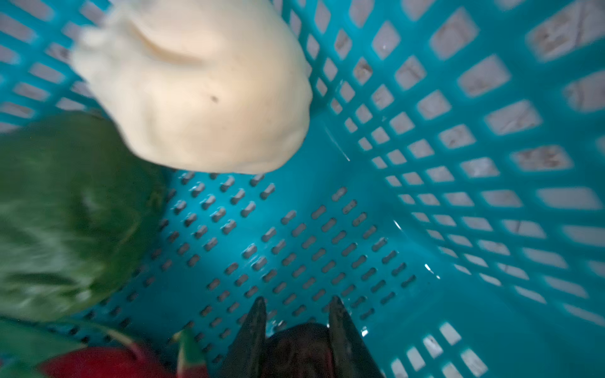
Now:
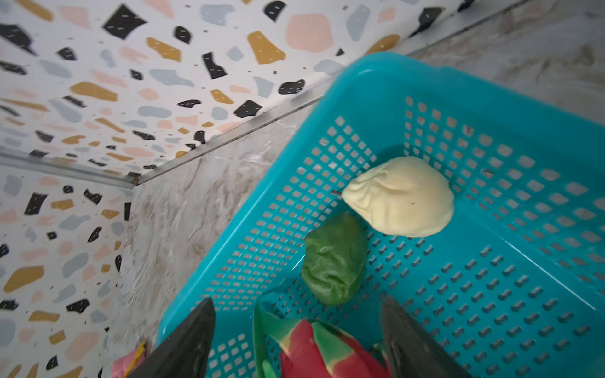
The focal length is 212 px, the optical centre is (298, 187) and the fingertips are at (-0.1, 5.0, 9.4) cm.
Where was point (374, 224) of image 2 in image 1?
[134, 147]
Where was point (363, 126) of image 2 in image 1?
out of view
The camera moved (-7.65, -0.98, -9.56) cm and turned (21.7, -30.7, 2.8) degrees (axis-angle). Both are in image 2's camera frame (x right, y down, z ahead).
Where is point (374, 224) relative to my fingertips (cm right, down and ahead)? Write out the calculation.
Same point in image 1: (134, 147)
Lens distortion: small
With the camera's turn undone = (134, 147) rotated by (-21.7, 30.7, -2.8) degrees = (273, 234)
Disparity in x = 273 - 374 = -101 px
Pixels from centre = 273 - 298 = -25 px
Depth = (focal length * move right - pixels from centre * move ahead) / disparity = (212 * (-7.65) - (-25) * (-9.56)) / (-101) = (-1621.8 - 239) / (-101) = -1860.8 / (-101) = 18.4 cm
Right of the camera ~ 6.7 cm
Down from the camera ~ 3.0 cm
From the fingertips = (right, down, depth) - fingertips = (6.7, 3.0, 18.4) - (-0.1, 5.0, 9.4) = (6.8, -2.0, 9.0) cm
Between the fingers? no
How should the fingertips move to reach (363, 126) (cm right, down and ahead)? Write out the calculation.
Same point in image 1: out of view, so can't triangulate
Depth ~ 19.7 cm
Right of the camera ~ 6.1 cm
Down from the camera ~ -5.3 cm
From the fingertips = (right, down, depth) - fingertips = (6.1, -5.3, 19.7) - (-0.1, 5.0, 9.4) = (6.2, -10.3, 10.3) cm
Between the fingers? no
